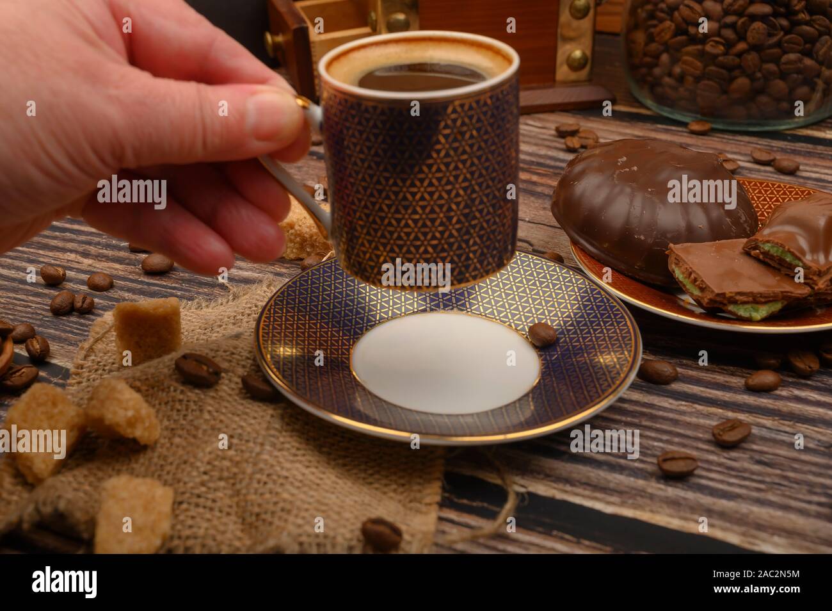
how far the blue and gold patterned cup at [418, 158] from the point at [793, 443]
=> 14.3 cm
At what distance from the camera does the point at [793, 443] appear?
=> 39.0 cm
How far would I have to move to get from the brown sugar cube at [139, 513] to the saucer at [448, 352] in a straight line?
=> 11.2 cm
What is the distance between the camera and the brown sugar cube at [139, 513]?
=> 34.6 cm
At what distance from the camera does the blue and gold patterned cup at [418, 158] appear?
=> 35.3 cm
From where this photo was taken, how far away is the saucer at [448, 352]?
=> 41.0 cm
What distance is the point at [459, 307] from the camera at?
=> 43.4 cm
